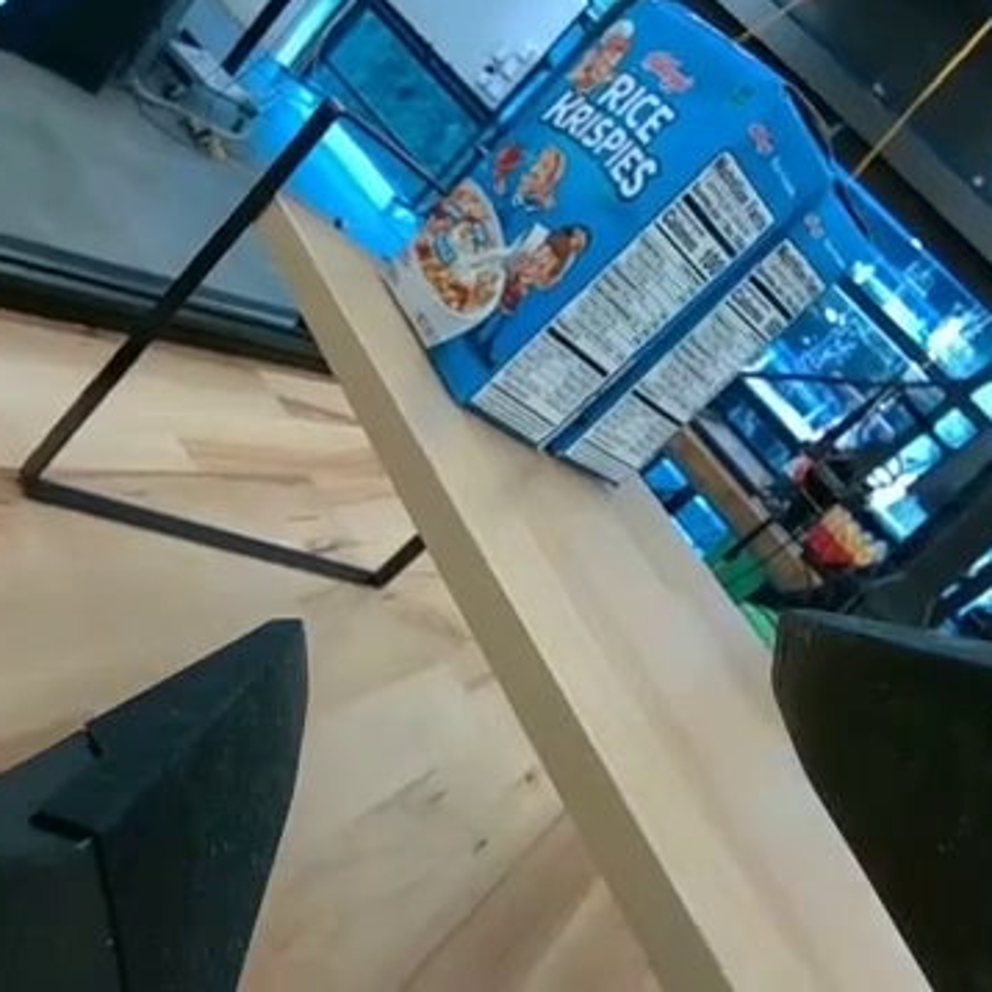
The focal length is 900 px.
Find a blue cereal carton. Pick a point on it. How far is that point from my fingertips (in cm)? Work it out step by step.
Where the fingertips would meet: pixel (540, 660), depth: about 11.0 cm
Blue cereal carton: pixel (655, 170), depth: about 24.3 cm
Ahead = object depth - fingertip depth = 24.3 - 11.0 = 13.3 cm
Right of the fingertips: about 4.4 cm
Down from the fingertips: about -10.9 cm
Total distance = sqrt(ahead^2 + right^2 + down^2) = sqrt(13.3^2 + 4.4^2 + (-10.9)^2) = 17.7 cm
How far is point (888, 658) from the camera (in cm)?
8.2
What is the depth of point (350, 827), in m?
0.334
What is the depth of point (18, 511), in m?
0.320
